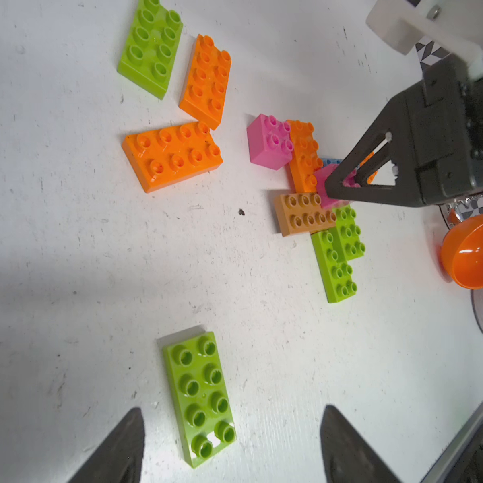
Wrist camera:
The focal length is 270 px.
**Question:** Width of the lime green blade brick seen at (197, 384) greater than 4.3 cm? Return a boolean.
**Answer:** false

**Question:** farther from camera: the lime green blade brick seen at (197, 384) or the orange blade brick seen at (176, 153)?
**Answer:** the orange blade brick

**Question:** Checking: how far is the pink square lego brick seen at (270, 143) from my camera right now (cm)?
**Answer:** 21.8 cm

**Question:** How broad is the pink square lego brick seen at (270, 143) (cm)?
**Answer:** 3.5 cm

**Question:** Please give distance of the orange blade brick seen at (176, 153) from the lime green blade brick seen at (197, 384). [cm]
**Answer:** 13.6 cm

